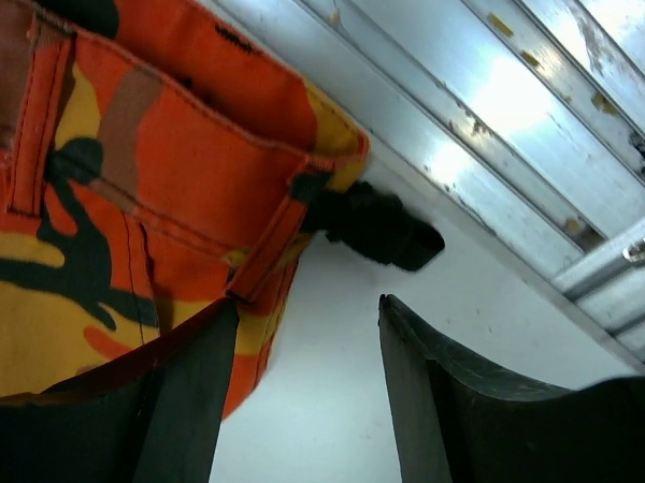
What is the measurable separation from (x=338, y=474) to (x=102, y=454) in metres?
0.224

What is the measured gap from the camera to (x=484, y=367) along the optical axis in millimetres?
83

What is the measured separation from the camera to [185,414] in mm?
91

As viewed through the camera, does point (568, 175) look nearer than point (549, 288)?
Yes

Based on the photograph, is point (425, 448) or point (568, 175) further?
point (568, 175)

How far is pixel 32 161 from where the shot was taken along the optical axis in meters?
0.134

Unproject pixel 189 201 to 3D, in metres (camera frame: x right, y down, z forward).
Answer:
(-0.040, -0.012, 0.129)

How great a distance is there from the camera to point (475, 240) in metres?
0.150

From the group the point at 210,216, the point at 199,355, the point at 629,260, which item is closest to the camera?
the point at 199,355

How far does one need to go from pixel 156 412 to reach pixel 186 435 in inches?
0.77

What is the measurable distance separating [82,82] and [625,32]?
15.4 centimetres

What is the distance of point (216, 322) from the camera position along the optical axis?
11.8 cm

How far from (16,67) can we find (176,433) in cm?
11.2

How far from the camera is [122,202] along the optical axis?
13.5cm

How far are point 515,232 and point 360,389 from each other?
102 mm

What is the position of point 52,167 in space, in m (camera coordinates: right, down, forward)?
(-0.087, -0.024, 0.135)

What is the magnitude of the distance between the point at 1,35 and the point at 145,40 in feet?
0.128

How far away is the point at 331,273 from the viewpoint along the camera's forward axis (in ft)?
0.542

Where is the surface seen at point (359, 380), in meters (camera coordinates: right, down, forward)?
(0.017, 0.066, 0.199)

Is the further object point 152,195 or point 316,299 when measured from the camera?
point 316,299

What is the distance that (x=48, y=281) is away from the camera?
0.160 m

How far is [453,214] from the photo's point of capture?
14.8cm

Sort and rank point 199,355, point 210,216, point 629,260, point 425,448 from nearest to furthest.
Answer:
point 425,448 → point 199,355 → point 210,216 → point 629,260
